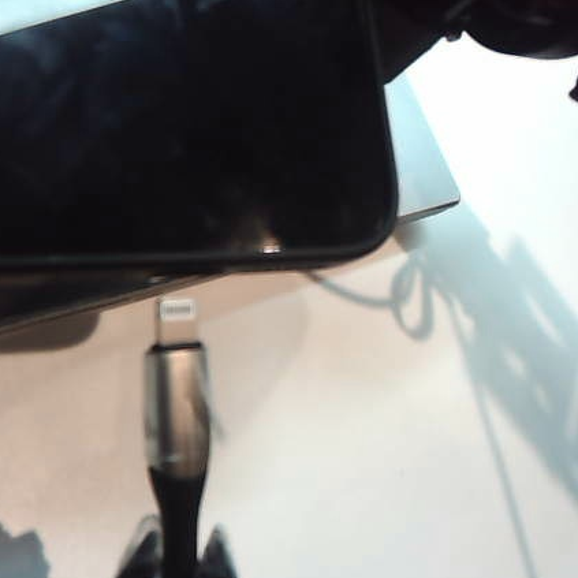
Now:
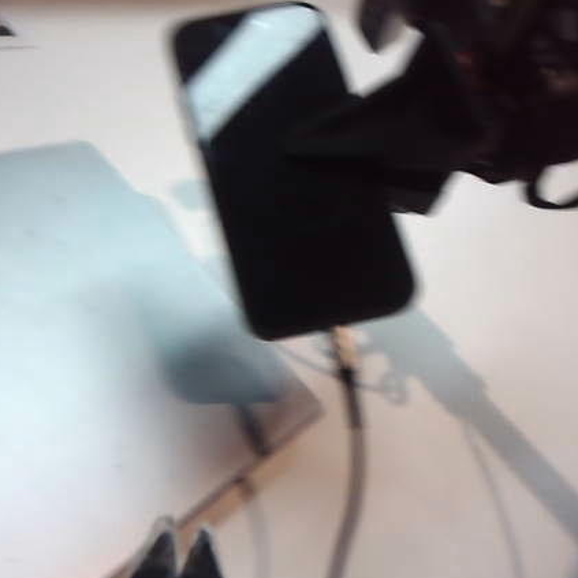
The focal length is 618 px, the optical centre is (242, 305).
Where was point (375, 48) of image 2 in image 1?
out of view
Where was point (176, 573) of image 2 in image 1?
on the gripper
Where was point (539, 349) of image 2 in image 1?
out of view
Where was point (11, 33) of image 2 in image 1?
out of view
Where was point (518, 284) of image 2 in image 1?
out of view
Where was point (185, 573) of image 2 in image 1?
on the gripper
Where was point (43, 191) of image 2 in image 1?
out of view
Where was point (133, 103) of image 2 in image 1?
out of view
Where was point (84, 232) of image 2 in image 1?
out of view
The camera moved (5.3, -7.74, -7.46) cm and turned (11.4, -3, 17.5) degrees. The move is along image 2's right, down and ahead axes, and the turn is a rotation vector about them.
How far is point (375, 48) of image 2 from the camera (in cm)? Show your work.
In image 1: out of view, so can't triangulate
Estimated depth ≈ 35.3 cm
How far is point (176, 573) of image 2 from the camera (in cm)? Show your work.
In image 1: it moves with the camera, so can't triangulate
Estimated depth ≈ 8.4 cm
